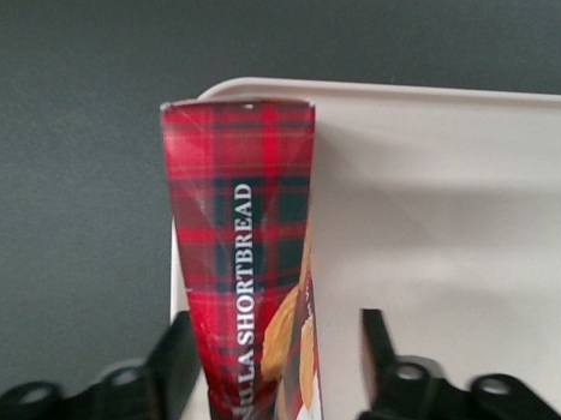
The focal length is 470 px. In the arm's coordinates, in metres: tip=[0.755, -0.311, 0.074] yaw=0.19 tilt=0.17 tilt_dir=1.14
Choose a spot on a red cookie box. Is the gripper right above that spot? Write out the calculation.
Red cookie box: pixel (244, 281)
Going straight down, the gripper lands at: (275, 326)
Offset right in the picture: about -0.009 m
Offset up in the picture: about 0.029 m
Picture right, in the arm's axes = (cos(yaw), sin(yaw)) = (cos(0.19), sin(0.19)) = (0.982, 0.189)
Picture up, in the arm's axes = (-sin(yaw), cos(yaw)) = (-0.189, 0.982)
Move = offset right * picture right + offset up * picture up = -0.009 * (0.982, 0.189) + 0.029 * (-0.189, 0.982) = (-0.014, 0.027) m
Goal = tip + move = (0.755, -0.311) + (-0.014, 0.027) = (0.741, -0.284) m
Distance to move = sqrt((-0.014)^2 + 0.027^2) = 0.030 m
Lined up (within 0.02 m)? 0.030 >= 0.02, so no
